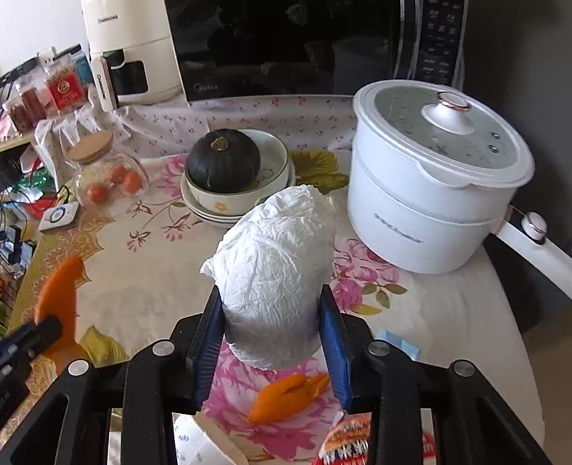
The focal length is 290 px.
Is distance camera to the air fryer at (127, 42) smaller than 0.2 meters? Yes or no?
No

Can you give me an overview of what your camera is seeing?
I'm looking at a cluttered table covered with a floral cloth, with my black gripper around something white and crumpled. Further back are a big white lidded pot, stacked bowls, a glass jar and a dark, shiny appliance front. An orange item and part of a red packet lie closer to me.

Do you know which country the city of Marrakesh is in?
Marrakesh is in Morocco.

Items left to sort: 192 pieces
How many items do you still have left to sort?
I still have 192 pieces left to sort.

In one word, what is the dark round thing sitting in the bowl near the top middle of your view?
Squash

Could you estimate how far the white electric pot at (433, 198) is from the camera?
Approx. 0.258 meters

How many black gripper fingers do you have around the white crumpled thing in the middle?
Two fingers

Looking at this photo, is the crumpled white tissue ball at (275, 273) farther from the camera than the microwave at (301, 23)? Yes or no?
No

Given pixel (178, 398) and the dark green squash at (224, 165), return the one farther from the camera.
The dark green squash at (224, 165)

